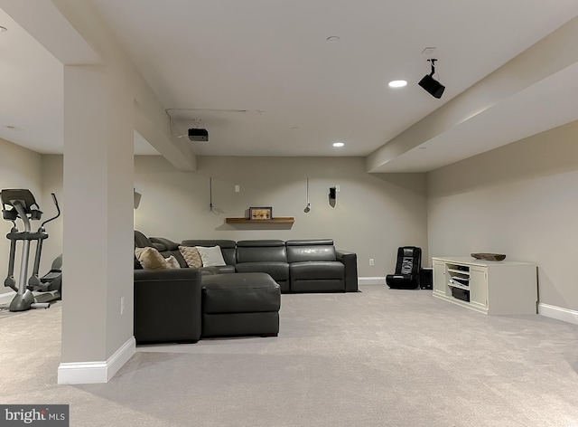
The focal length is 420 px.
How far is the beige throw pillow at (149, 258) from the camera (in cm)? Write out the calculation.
Edges: (136, 258), (165, 258)
True span ≈ 26.4 cm
Span in the image = 165 − 136 = 29 px
Depth = focal length × true span ÷ span in the image = 420 × 26.4 ÷ 29 = 382.3 cm
